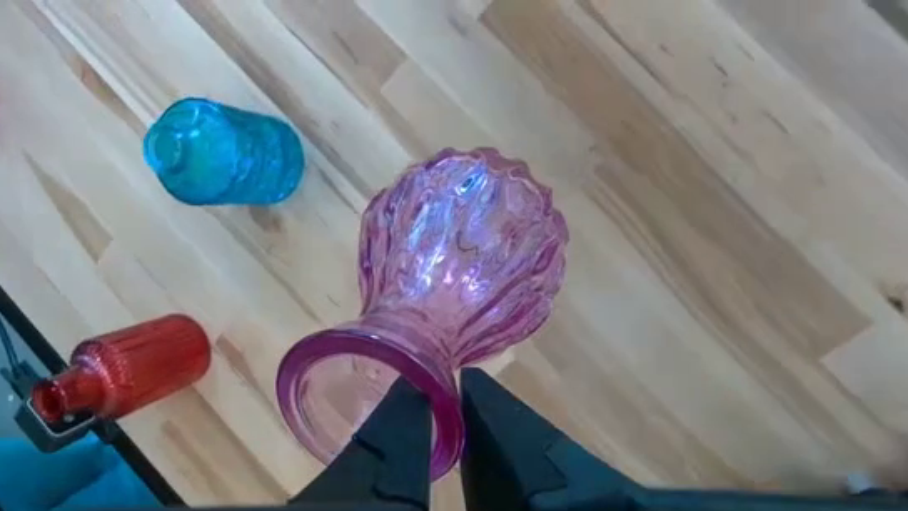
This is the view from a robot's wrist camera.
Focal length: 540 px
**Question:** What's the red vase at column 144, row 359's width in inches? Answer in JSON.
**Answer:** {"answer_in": 2.1}

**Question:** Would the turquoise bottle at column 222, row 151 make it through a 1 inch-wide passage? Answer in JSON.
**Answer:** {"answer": false}

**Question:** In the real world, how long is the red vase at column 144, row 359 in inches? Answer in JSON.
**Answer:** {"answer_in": 5.1}

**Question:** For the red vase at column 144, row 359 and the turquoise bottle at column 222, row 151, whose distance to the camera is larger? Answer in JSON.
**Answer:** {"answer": "red vase"}

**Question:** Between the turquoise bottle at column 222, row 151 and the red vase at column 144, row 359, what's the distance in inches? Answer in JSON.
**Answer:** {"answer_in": 6.5}

